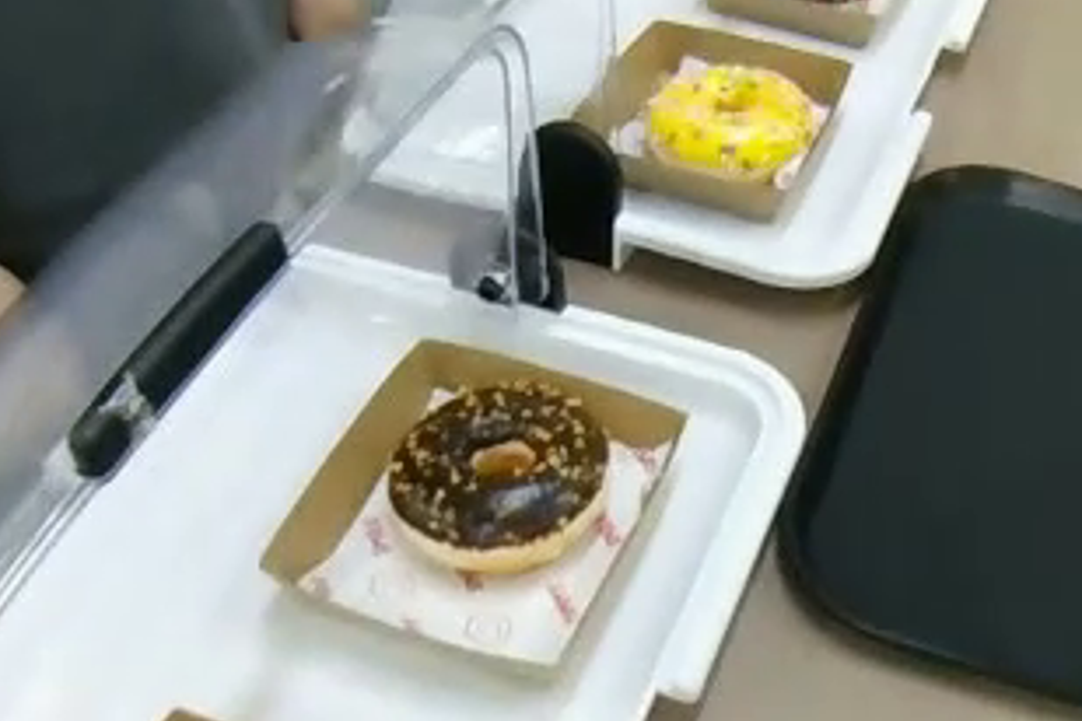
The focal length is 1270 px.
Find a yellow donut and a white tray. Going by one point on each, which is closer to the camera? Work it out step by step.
Yellow donut: at (733, 117), depth ≈ 68.1 cm
White tray: at (148, 614), depth ≈ 50.0 cm
Comparison: 50.0 < 68.1
Answer: white tray
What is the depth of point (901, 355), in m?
0.616
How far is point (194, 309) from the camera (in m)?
0.322
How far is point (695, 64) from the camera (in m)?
0.757
